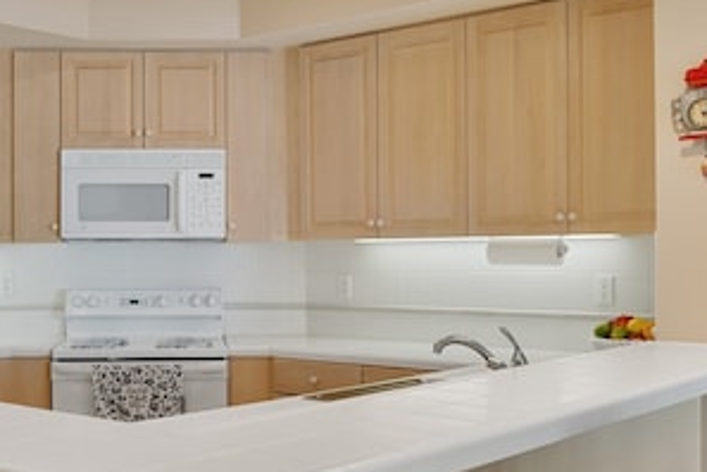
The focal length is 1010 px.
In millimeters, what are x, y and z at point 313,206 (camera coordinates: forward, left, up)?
(4721, 195, 139)

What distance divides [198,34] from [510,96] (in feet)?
4.59

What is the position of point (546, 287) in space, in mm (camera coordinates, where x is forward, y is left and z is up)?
(4415, -797, -217)

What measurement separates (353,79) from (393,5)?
56cm

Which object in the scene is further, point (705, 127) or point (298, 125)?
point (298, 125)

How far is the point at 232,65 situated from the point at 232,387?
4.90 ft

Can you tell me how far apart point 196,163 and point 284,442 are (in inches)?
124

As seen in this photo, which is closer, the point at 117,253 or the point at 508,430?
the point at 508,430

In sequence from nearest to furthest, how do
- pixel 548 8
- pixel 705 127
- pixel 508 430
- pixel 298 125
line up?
pixel 508 430
pixel 705 127
pixel 548 8
pixel 298 125

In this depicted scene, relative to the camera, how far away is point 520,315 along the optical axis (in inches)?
176

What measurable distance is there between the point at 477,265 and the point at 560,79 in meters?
0.97

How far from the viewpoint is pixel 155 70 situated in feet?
15.2

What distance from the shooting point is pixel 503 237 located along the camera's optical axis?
4.24m

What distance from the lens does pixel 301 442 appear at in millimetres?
1616

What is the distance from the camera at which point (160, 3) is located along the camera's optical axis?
4.44 m

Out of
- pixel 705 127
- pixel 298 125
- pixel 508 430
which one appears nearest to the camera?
pixel 508 430

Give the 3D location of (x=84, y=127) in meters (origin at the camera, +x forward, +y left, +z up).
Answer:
(4.55, 1.25, 0.50)

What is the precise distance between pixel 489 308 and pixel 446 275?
26 cm

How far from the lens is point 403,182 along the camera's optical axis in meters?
4.45

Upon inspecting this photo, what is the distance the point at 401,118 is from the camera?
4451 millimetres

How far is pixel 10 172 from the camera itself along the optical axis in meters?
4.43

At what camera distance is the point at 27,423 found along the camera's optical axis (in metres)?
1.72
